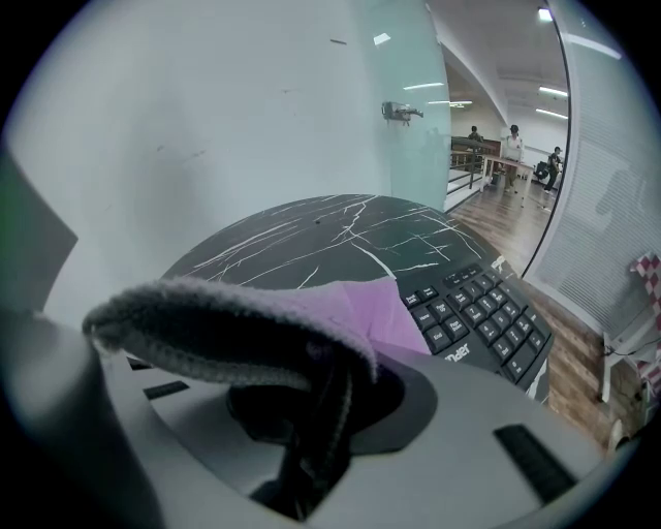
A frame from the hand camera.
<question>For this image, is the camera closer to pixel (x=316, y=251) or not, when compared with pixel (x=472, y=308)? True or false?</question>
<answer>False.</answer>
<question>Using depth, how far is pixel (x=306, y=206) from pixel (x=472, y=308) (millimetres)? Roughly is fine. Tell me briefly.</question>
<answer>About 490 millimeters, straight-line.</answer>
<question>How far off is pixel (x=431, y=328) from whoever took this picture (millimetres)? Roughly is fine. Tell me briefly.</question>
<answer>Looks like 108 millimeters.</answer>
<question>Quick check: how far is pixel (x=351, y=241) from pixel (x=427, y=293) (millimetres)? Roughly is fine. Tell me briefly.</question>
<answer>About 166 millimeters, straight-line.</answer>
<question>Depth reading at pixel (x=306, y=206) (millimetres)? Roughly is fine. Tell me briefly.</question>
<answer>That's 489 millimeters.</answer>
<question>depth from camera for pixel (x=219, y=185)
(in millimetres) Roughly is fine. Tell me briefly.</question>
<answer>433 millimeters from the camera.</answer>
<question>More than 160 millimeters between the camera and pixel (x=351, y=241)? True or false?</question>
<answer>True.</answer>
